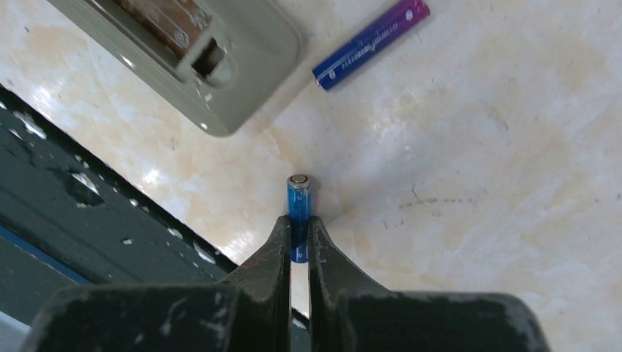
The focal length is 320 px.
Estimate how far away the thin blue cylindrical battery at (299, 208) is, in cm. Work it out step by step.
Physical size ≈ 3.8 cm
Edges: (298, 174), (302, 262)
Size in the image = √((302 − 298)² + (262 − 174)²) = 88 px
Depth = focal length × physical size ÷ size in the image = 320 × 3.8 ÷ 88 = 13.8 cm
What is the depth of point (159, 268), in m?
0.166
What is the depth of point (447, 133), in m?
0.129
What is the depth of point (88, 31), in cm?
9.8
